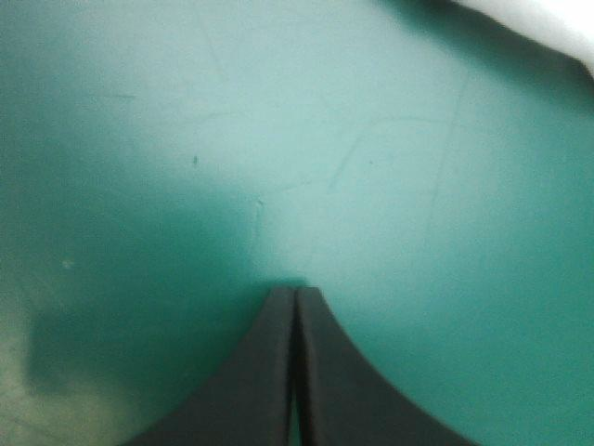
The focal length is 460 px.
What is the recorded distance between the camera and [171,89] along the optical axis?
0.11 metres

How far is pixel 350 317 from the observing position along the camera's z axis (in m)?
0.12

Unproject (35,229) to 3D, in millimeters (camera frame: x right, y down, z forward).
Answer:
(-59, 7, 106)

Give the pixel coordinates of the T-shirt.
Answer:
(548, 23)

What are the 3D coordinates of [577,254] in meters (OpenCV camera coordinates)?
(0.078, 0.015, 0.128)

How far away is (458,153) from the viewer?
0.401 feet

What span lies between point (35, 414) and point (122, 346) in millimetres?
24

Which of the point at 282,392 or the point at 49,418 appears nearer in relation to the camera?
the point at 282,392

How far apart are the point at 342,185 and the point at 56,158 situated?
6.8cm

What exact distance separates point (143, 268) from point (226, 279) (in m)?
0.02

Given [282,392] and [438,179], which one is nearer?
[282,392]

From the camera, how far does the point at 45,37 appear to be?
0.348 ft

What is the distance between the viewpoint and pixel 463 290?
123mm

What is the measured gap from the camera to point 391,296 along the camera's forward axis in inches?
4.71

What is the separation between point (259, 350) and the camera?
0.09 metres

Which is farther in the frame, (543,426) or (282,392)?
(543,426)

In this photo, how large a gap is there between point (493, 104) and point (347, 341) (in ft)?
0.25

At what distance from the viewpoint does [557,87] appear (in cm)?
12.7
